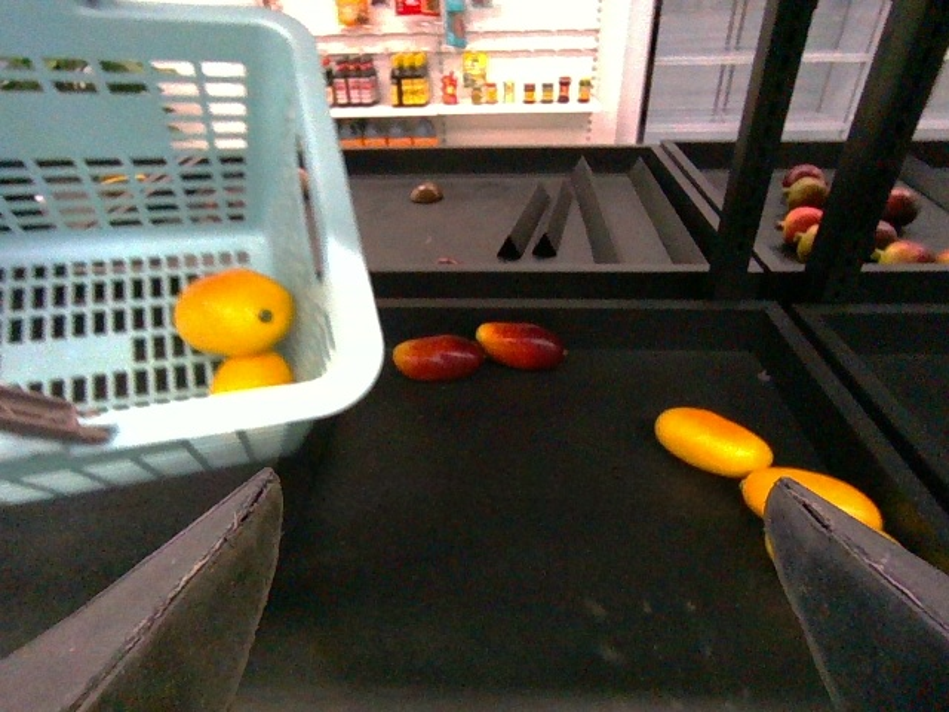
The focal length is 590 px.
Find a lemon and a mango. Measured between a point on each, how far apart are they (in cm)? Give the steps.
Lemon: pixel (249, 370), depth ≈ 41.4 cm
Mango: pixel (235, 312), depth ≈ 40.6 cm
Difference in the image plane ≈ 4.1 cm
Depth difference = 41.4 − 40.6 = 0.8 cm
Distance = √(difference in the image plane² + depth difference²) = √(4.1² + 0.8²) = 4.2 cm
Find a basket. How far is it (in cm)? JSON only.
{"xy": [180, 193], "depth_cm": 44.7}
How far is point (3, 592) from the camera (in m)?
0.516
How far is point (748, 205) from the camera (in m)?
0.791
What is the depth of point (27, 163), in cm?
40.2
